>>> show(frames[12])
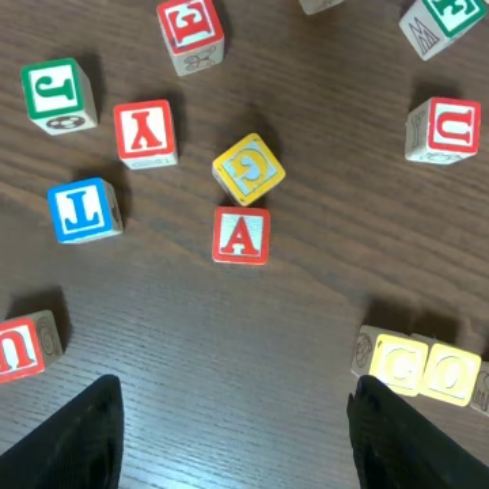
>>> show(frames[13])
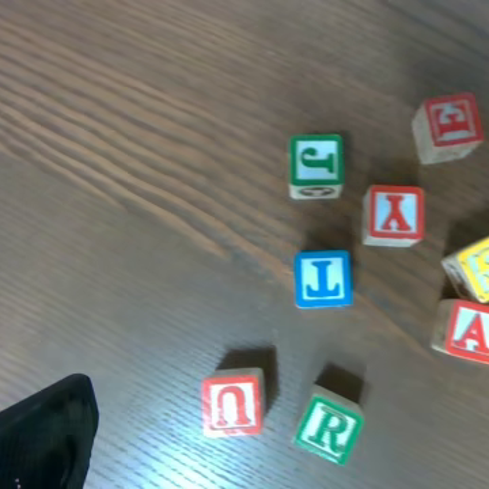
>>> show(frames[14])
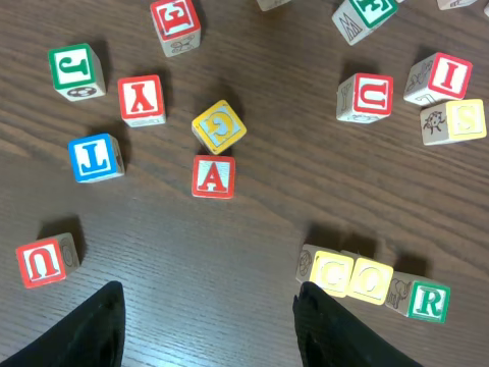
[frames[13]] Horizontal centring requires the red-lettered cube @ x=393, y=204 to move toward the left.
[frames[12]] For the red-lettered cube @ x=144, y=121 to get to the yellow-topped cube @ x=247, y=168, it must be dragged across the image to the right.
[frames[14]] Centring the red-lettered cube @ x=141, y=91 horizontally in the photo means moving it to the right.
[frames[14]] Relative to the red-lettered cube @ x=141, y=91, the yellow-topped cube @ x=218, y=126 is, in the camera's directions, 56mm right, 25mm down and 3mm forward.
